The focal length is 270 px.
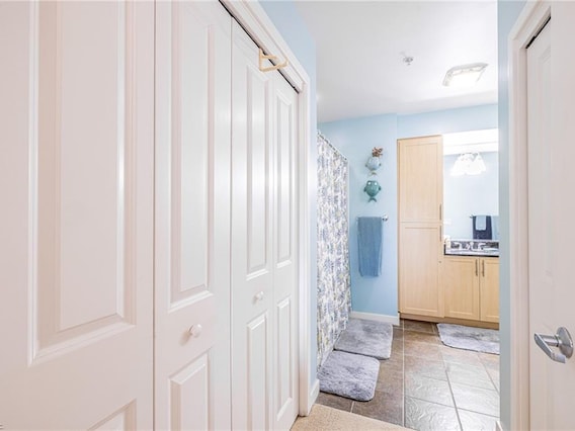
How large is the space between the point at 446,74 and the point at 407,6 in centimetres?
108

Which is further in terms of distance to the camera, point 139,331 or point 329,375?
point 329,375

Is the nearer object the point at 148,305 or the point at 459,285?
the point at 148,305

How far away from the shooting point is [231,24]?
1.06 meters

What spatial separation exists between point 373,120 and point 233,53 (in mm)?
2869

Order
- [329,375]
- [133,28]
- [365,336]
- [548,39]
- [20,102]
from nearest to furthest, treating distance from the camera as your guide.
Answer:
[20,102]
[133,28]
[548,39]
[329,375]
[365,336]

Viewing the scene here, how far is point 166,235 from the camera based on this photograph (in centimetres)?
75

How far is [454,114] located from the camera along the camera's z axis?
10.8 ft

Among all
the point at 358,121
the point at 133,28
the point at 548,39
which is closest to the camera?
the point at 133,28

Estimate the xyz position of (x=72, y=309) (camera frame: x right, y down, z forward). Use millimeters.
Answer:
(-419, 183, 532)

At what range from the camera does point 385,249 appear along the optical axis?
11.4 ft

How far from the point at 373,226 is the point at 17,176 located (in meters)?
3.35

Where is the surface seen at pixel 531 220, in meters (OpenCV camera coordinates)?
(1.10, 0.02, 1.19)

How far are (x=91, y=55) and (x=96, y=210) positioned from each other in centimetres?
32

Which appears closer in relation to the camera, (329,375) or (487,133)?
(329,375)

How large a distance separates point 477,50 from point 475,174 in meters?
2.02

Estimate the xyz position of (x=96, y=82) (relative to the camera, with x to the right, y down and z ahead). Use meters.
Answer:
(-0.40, -0.28, 0.57)

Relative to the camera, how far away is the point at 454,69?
241 centimetres

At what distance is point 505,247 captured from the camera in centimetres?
140

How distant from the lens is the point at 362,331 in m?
3.08

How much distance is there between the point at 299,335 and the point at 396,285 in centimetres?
217

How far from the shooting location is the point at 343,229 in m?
3.27

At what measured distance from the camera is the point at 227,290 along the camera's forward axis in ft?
3.36
